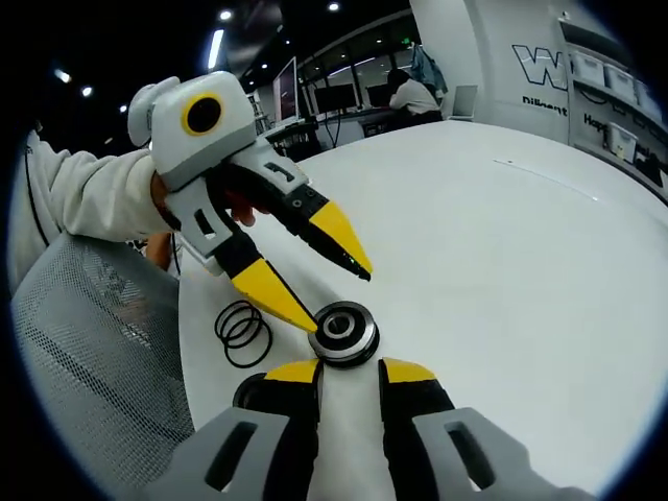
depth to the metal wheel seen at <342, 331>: 12.6 cm
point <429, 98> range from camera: 156.2 cm
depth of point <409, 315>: 14.4 cm
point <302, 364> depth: 9.6 cm
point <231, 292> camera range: 20.7 cm
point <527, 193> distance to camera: 22.5 cm
